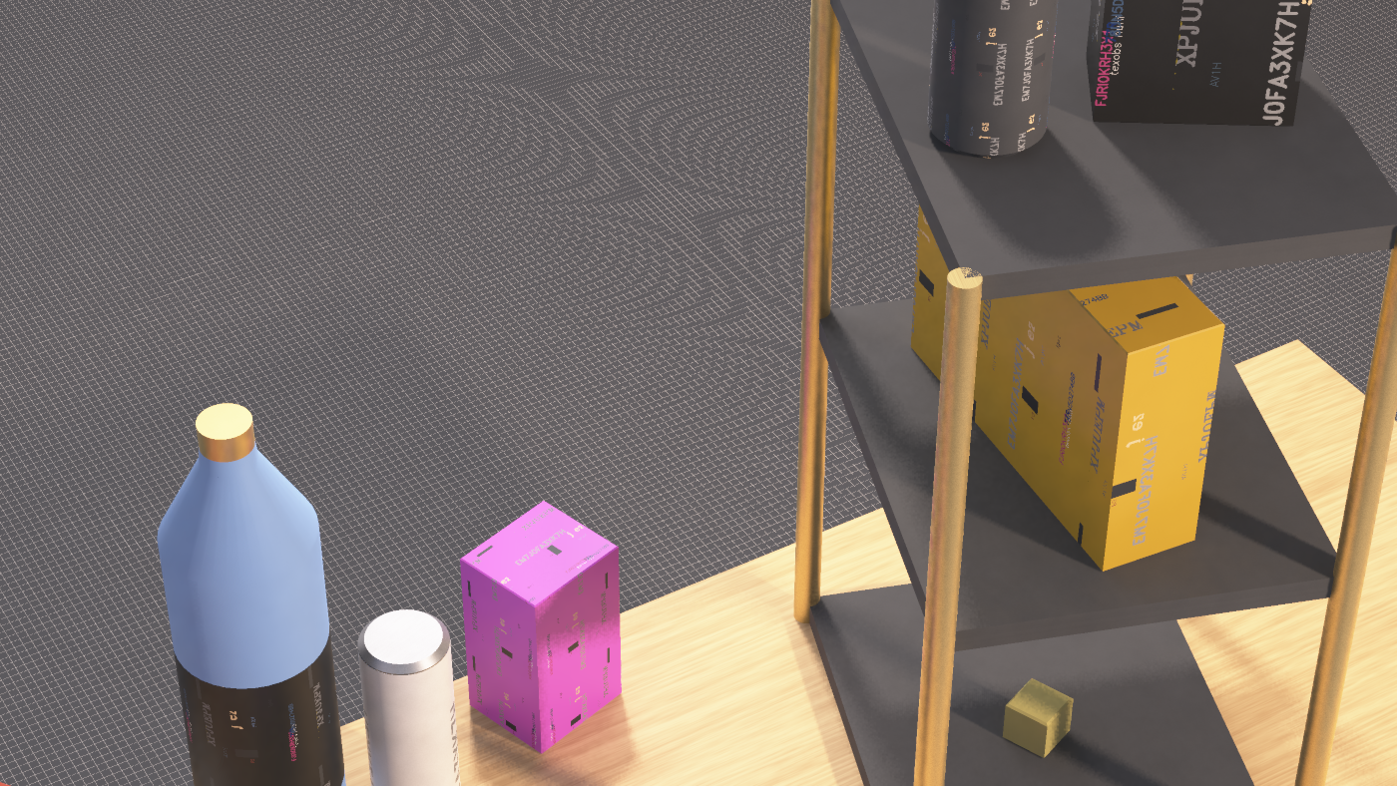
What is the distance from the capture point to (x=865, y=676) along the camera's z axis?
6.187 ft

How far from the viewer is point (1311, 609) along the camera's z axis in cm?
195.4

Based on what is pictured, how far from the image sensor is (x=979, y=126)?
149.2 cm

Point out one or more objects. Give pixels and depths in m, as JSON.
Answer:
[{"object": "cube", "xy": [1038, 717], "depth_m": 1.817}, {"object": "box", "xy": [542, 625], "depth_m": 1.790}]

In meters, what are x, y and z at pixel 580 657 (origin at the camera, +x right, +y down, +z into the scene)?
(-0.072, 0.160, 1.839)

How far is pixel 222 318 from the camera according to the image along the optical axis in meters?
3.62

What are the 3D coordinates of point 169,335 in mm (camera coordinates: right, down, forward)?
(-627, -68, 3596)

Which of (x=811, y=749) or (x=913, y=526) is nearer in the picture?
(x=913, y=526)

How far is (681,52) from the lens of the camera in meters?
4.07

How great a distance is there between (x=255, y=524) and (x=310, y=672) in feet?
0.37

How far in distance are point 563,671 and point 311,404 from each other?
171.2 centimetres

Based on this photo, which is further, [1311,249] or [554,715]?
[554,715]

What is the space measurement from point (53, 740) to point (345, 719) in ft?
0.97

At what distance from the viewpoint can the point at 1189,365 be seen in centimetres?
155.0

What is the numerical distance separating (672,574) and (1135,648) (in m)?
1.40

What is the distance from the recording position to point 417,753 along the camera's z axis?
69.51 inches

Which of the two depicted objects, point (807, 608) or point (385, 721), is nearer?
point (385, 721)

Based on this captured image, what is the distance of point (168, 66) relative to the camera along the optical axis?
404.3cm
